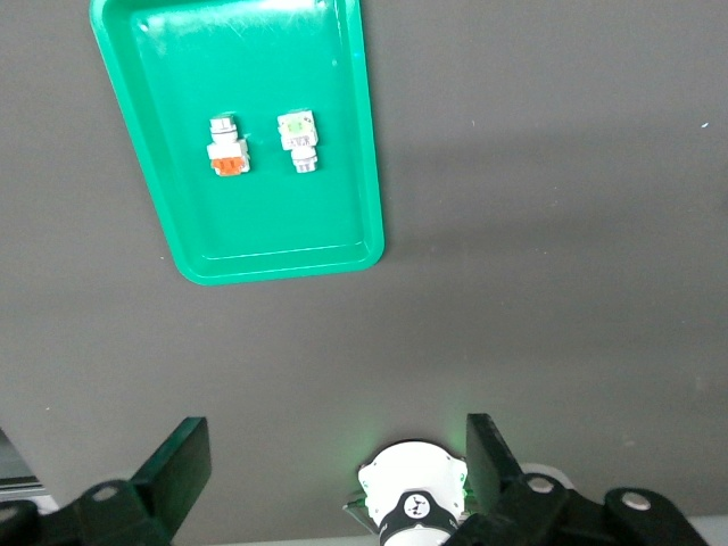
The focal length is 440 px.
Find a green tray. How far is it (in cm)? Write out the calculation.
Pixel: (185, 61)
Edges: (134, 144), (371, 120)
Size in pixels = √((371 - 134)² + (144 - 120)²) = 238 px
True size ≈ 26.2 cm
Distance from the camera = focal length × true size / size in pixels = 440 × 26.2 / 238 = 48.4 cm
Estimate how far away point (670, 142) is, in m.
0.506
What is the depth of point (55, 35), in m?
0.458
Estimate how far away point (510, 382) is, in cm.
67.7
